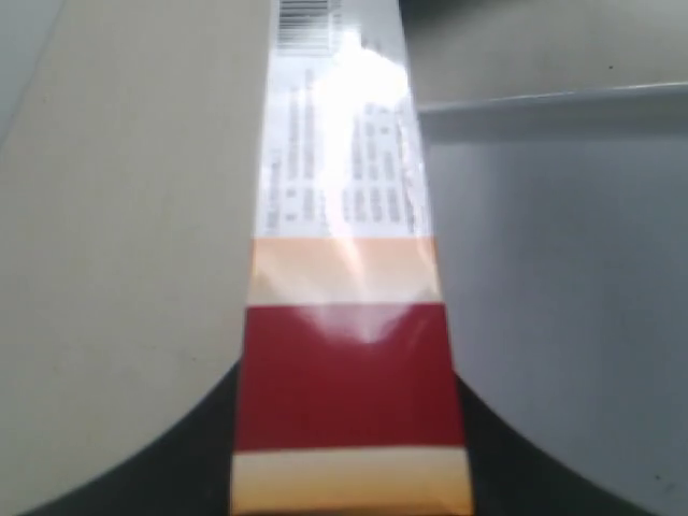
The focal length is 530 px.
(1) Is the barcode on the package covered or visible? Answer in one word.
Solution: Visible
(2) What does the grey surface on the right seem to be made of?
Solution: It seems to be made of smooth metal or plastic.
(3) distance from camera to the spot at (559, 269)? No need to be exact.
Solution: around 23 centimetres
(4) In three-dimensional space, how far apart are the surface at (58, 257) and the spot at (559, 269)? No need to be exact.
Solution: around 33 centimetres
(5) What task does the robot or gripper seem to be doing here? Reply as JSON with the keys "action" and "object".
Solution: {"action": "holding", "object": "printed package"}
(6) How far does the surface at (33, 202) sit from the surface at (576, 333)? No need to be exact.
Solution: around 39 centimetres
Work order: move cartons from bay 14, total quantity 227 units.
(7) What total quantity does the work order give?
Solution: 227 units
